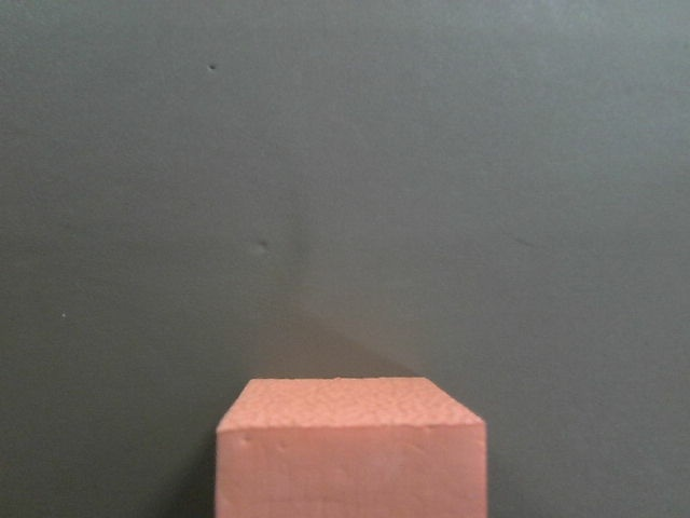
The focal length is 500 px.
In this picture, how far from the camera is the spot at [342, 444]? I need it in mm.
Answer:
115 millimetres
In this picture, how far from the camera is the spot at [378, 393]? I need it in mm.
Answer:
150 millimetres
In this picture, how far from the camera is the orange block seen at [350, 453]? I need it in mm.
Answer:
115 millimetres
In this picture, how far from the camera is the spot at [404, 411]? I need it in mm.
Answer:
129 millimetres
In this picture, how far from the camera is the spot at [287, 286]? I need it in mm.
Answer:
174 millimetres
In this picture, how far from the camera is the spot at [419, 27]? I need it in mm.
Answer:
185 millimetres
